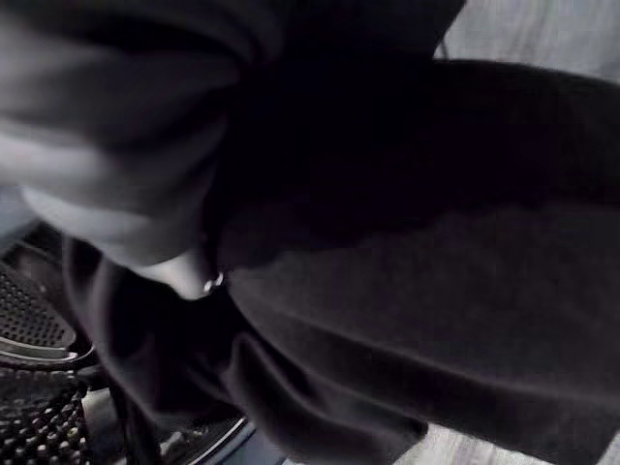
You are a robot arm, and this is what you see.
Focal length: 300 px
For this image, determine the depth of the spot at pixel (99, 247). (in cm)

Roughly 7.9 centimeters.

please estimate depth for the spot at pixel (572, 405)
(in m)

Roughly 0.103 meters.

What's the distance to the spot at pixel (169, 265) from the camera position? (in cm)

Roughly 9.1 centimeters.

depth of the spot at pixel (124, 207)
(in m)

Roughly 0.068 meters.

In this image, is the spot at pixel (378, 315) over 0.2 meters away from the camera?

No.

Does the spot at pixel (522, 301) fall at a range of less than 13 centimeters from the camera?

Yes.

